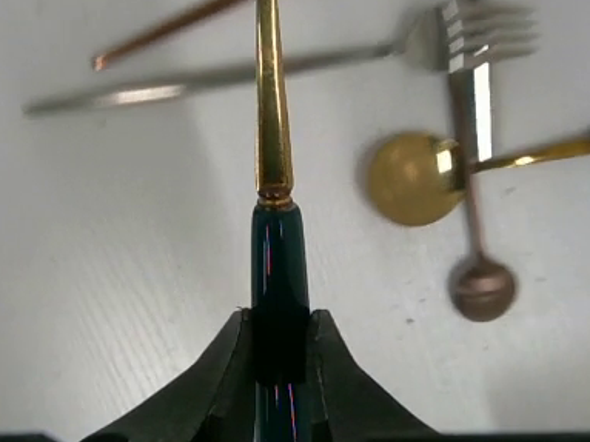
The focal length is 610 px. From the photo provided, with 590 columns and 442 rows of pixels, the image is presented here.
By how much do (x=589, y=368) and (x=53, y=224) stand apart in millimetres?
255

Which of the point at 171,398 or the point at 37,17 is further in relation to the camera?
the point at 37,17

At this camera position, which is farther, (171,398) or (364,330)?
(364,330)

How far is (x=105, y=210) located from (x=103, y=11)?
0.277 feet

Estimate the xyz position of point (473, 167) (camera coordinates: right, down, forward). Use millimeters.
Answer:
(78, -23, 267)

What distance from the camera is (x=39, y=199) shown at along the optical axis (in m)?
0.271

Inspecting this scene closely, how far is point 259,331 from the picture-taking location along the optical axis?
5.22 inches

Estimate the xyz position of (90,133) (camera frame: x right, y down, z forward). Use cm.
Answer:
(-8.9, -3.8, 26.7)

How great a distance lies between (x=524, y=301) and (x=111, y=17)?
22.1 cm

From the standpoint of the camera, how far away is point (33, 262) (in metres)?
0.274

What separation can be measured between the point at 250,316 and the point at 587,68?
207 mm

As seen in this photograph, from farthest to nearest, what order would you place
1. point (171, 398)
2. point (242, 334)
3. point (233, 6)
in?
point (233, 6)
point (242, 334)
point (171, 398)

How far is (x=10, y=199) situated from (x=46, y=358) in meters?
0.074

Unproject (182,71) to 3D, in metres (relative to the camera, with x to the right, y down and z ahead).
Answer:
(-0.048, -0.064, 0.264)

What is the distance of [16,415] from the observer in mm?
282

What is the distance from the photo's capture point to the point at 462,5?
257 millimetres

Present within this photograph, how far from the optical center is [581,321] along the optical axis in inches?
10.91

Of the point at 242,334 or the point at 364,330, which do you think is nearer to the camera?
the point at 242,334

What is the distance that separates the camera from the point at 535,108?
266 mm

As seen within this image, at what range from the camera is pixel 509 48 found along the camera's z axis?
263 mm

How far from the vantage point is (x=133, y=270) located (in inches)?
10.79

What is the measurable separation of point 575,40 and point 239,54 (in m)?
0.145

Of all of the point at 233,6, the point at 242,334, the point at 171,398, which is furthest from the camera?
the point at 233,6
